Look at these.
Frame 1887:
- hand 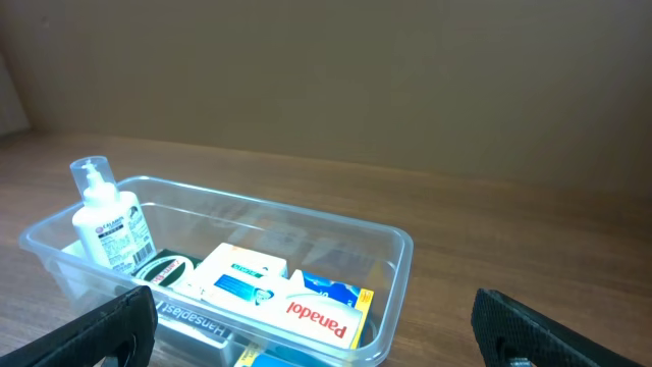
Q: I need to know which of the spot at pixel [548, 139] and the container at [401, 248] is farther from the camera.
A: the spot at pixel [548, 139]
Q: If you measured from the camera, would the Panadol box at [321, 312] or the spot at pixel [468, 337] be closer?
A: the Panadol box at [321, 312]
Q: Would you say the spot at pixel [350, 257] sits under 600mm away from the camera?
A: yes
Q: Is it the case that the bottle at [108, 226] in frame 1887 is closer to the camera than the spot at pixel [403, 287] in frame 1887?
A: no
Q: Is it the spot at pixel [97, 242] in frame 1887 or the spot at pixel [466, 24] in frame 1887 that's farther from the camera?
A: the spot at pixel [466, 24] in frame 1887
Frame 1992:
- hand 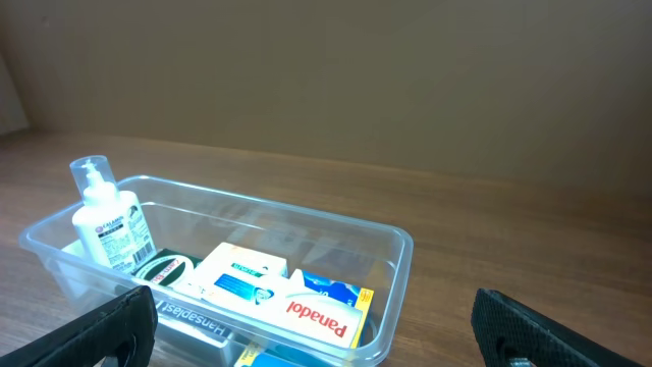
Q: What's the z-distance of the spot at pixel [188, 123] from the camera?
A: 724mm
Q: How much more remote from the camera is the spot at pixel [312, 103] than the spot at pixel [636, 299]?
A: 280mm
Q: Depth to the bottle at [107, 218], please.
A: 306mm
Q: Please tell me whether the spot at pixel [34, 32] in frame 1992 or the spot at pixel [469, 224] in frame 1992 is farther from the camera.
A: the spot at pixel [34, 32] in frame 1992
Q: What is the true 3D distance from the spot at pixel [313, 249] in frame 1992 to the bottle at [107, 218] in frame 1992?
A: 196mm
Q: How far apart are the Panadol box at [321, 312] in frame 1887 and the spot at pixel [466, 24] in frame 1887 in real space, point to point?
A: 453mm
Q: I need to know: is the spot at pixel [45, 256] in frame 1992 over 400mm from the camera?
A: no
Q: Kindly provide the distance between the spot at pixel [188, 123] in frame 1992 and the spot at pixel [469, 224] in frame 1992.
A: 594mm
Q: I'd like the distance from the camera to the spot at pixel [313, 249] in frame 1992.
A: 334mm
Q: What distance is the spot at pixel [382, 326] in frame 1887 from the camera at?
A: 196mm
